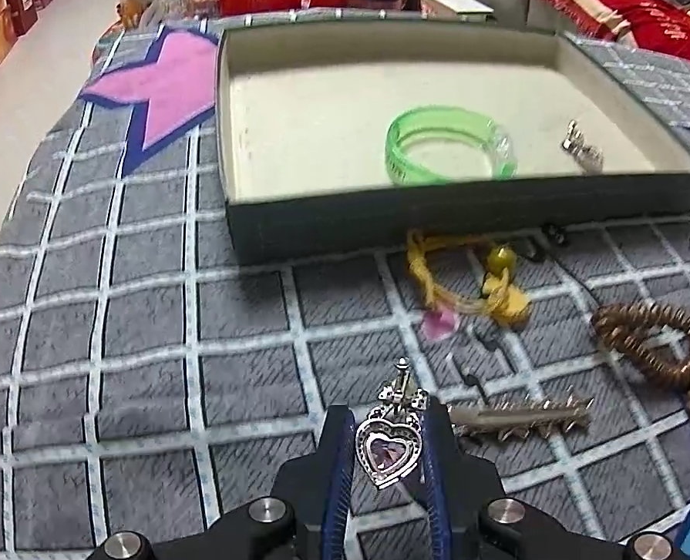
Q1. How far is pixel [22, 246] from pixel [490, 340] (cm)? Answer in a sentence.
A1. That's roughly 24.1 centimetres.

Q2. Estimate how far from the lens pixel [125, 337] is. Measure in cm. Tell me briefly.
A2. 18.3 centimetres.

Q3. How far away from the viewer does pixel [610, 256] sit (cm)? Tell me briefly.
A3. Looks like 22.4 centimetres.

Q4. i need the depth for pixel [552, 209]
Measure in cm. Tell me briefly.
A4. 22.4 centimetres from the camera.

Q5. How far back is pixel [652, 14] relative to pixel [22, 246], as seen by the camera (cm)? Tell me briefly.
A5. 72.7 centimetres, approximately.

Q6. What's the z-distance of pixel [225, 384] from the camera (cm)? Tell me briefly.
A6. 17.2 centimetres, roughly.

